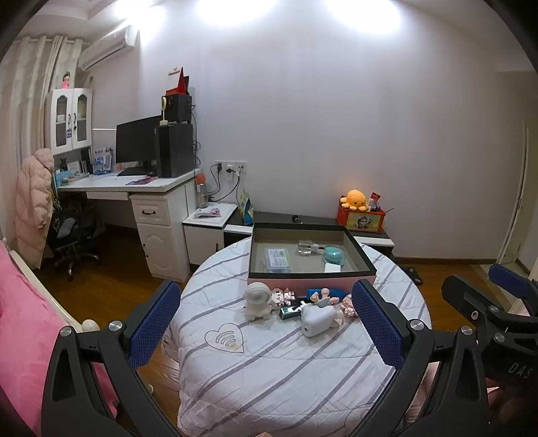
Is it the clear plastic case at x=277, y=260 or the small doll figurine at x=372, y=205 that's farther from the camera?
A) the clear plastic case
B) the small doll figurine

B)

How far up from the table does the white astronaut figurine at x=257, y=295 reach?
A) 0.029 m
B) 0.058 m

B)

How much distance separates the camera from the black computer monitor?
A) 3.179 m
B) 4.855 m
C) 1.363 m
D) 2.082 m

C)

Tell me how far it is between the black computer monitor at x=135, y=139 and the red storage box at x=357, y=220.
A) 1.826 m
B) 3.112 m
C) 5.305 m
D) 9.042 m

A)

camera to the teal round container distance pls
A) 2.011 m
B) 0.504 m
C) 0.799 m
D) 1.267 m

B)

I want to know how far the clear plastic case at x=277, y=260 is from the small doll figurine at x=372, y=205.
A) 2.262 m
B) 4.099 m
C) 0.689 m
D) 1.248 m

D)

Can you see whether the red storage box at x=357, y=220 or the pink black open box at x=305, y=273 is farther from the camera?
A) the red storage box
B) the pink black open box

A)

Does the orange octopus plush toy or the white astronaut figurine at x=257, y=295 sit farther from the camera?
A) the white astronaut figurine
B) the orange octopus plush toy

B)

